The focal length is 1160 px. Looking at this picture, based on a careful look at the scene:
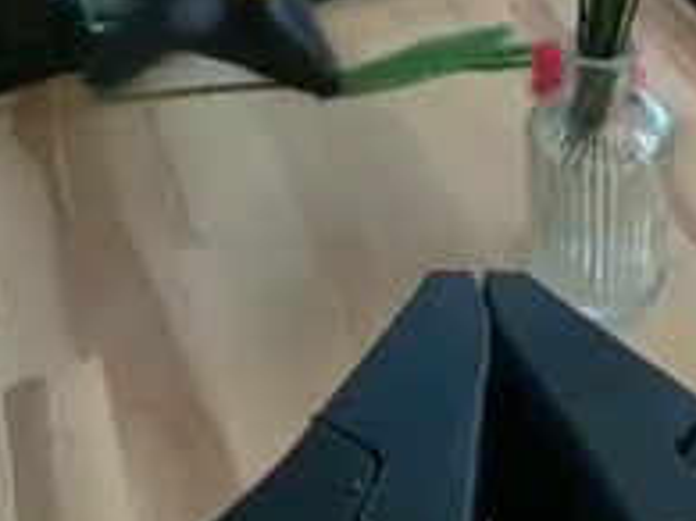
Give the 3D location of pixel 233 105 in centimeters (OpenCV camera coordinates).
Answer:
(-6.3, -8.7, 64.3)

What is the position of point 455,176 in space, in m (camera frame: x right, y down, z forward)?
(0.054, -0.043, 0.580)

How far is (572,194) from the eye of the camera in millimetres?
459

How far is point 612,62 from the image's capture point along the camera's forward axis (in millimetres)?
423

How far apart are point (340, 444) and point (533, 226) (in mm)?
427

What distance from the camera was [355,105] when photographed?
2.064 ft

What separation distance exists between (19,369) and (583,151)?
267 mm

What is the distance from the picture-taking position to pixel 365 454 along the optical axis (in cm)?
7.1

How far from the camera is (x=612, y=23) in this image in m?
0.40

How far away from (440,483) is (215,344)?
0.46m

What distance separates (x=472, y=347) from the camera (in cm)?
8.9

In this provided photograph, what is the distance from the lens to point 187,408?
0.50 meters

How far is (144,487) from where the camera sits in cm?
47.8

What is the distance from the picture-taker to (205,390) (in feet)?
1.67

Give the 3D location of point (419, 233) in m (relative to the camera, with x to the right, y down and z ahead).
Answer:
(0.035, -0.014, 0.555)

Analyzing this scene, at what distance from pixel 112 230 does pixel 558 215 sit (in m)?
0.23
